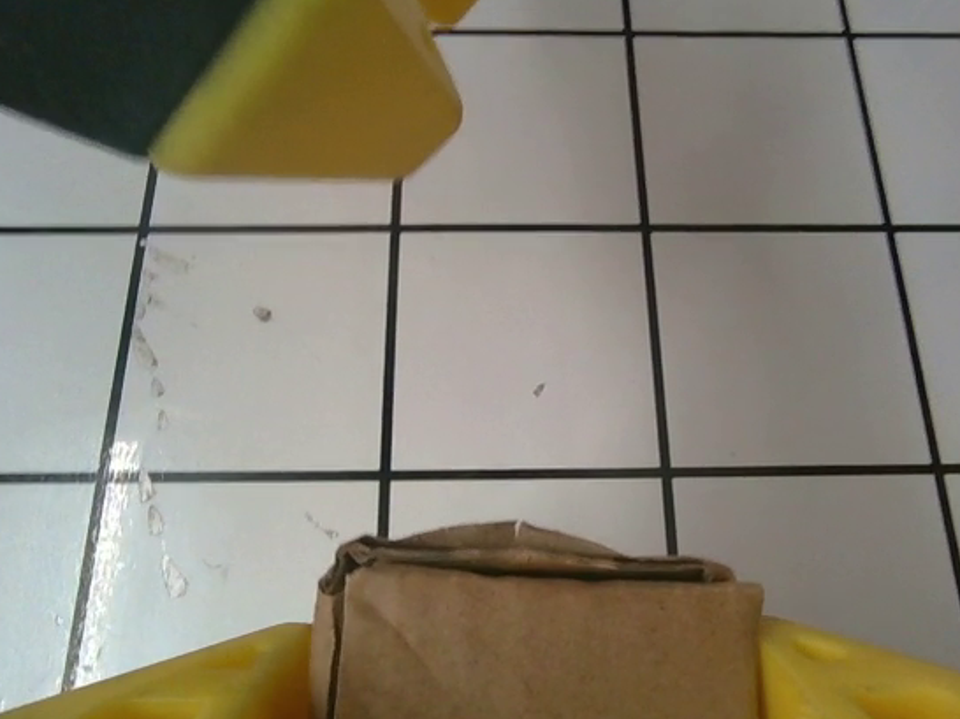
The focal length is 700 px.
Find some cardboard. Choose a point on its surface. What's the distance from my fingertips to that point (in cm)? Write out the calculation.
Where the fingertips would meet: at (523, 655), depth ≈ 9.3 cm
Cardboard: at (510, 668), depth ≈ 7.8 cm
Ahead = object depth - fingertip depth = 7.8 - 9.3 = -1.5 cm
Right of the fingertips ≈ -0.2 cm
Down from the fingertips ≈ -0.4 cm
Total distance = √(ahead² + right² + down²) = √((-1.5)² + (-0.2)² + (-0.4)²) = 1.6 cm
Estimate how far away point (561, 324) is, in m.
0.265
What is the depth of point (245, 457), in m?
0.247
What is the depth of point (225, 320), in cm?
26.2
